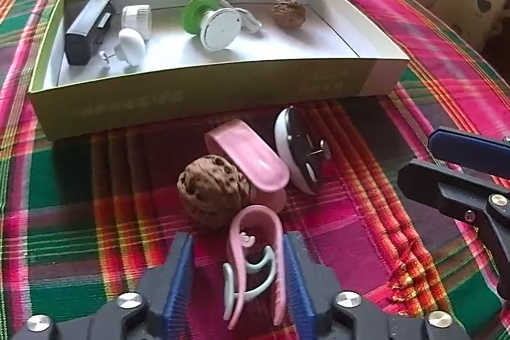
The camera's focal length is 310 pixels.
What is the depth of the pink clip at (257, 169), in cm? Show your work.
Physical size: about 4.7 cm
Edge pixels: (219, 126), (285, 202)
Size in the image = sqrt((285 - 219)^2 + (202 - 126)^2) = 101 px
Depth = focal length * physical size / size in the image = 310 * 4.7 / 101 = 14.4 cm
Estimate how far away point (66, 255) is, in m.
0.120
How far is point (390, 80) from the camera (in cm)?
20.3
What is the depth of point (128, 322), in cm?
6.8
